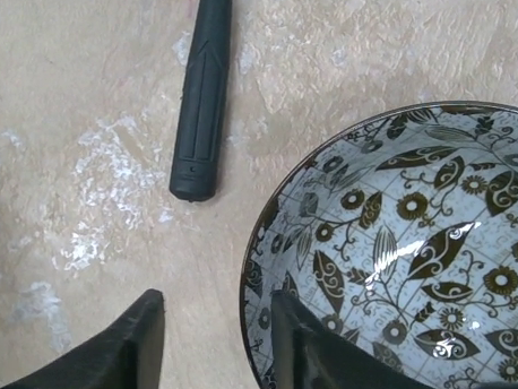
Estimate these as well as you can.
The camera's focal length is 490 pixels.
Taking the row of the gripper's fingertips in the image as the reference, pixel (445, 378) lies below it.
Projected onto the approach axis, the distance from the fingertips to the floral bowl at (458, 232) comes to 3.4 cm.
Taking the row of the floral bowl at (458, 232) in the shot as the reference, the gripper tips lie below it.
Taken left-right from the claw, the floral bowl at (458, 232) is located 8.7 cm to the right.
